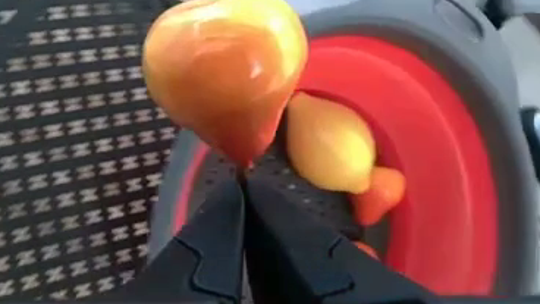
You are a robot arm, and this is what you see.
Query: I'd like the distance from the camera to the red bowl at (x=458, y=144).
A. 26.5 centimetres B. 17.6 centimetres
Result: A
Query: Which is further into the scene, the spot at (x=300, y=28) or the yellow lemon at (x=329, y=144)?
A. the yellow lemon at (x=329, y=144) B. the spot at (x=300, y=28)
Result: A
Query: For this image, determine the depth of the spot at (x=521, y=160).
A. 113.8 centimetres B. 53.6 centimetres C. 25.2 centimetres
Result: C
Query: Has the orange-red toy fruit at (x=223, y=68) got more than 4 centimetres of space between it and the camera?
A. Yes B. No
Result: A
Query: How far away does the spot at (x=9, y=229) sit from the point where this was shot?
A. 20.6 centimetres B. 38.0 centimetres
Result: A
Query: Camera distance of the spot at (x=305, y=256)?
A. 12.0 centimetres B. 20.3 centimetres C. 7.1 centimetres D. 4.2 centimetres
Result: C
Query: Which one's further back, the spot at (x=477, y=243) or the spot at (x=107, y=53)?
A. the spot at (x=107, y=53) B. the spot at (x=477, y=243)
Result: B
